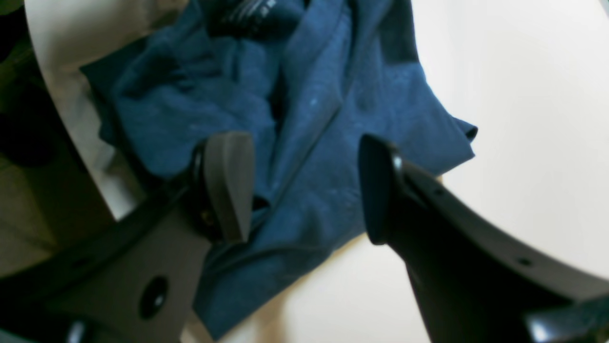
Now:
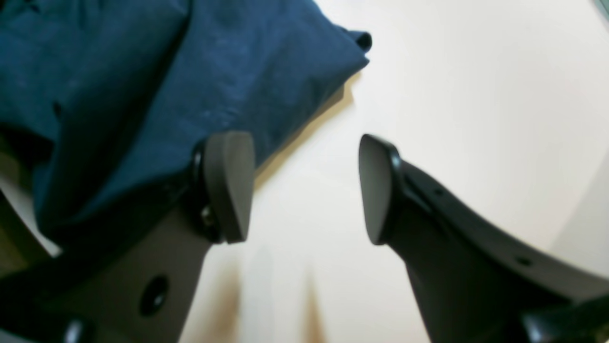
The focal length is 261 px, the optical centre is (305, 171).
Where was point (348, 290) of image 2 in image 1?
out of view
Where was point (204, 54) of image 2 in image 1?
[343, 136]
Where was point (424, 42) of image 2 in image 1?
[521, 138]
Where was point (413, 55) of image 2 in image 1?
[508, 149]
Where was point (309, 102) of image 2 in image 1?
hidden
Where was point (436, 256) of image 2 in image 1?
on the gripper
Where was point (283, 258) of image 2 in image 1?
[354, 330]
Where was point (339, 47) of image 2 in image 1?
[453, 141]
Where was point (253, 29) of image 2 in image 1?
[384, 116]
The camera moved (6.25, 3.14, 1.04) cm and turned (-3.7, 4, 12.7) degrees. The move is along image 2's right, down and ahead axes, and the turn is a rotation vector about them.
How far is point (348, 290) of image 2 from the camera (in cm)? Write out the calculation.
Same point in image 1: out of view, so can't triangulate
Estimated depth ≈ 20.3 cm
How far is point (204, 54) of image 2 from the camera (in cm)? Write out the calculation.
Same point in image 1: (343, 136)
Lens distortion: small
Corrected for the turn = (343, 136) rotated by (3.7, -4, -12.7) degrees = (315, 114)
Disparity in x = 315 - 204 = 111 px
Pixels from centre = 315 - 305 = 10 px
Depth = (focal length * move right - pixels from centre * move ahead) / disparity = (261 * 6.25 - 10 * 1.04) / 111 = (1631.25 - 10.4) / 111 = 1620.85 / 111 = 14.6 cm
